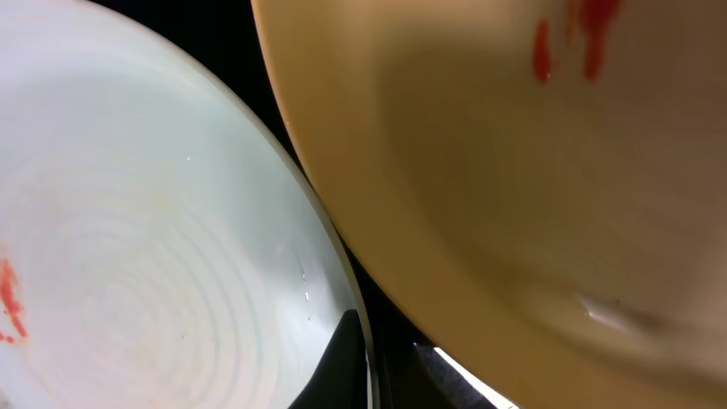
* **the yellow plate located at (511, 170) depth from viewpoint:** 8.5 centimetres
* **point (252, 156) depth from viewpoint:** 10.7 centimetres
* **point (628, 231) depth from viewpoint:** 8.0 centimetres
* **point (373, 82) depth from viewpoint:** 9.0 centimetres
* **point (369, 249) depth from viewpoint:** 9.0 centimetres
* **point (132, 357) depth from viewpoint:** 13.6 centimetres
